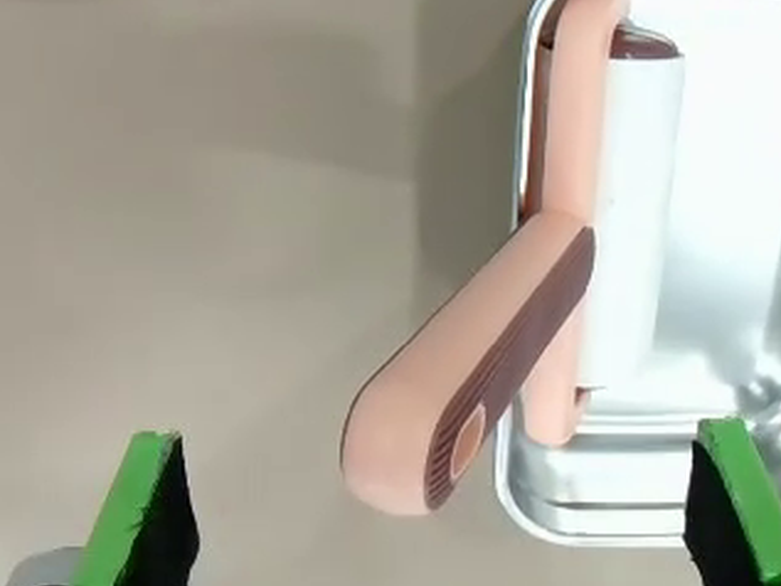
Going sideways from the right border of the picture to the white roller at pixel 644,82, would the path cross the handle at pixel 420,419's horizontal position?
No.
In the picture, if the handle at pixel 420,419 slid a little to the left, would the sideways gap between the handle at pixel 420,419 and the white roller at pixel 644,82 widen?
Yes.
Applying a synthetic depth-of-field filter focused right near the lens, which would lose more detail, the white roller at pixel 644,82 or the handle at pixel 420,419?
The white roller.
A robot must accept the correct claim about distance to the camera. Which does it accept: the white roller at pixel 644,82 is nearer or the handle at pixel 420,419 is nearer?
The handle is nearer.
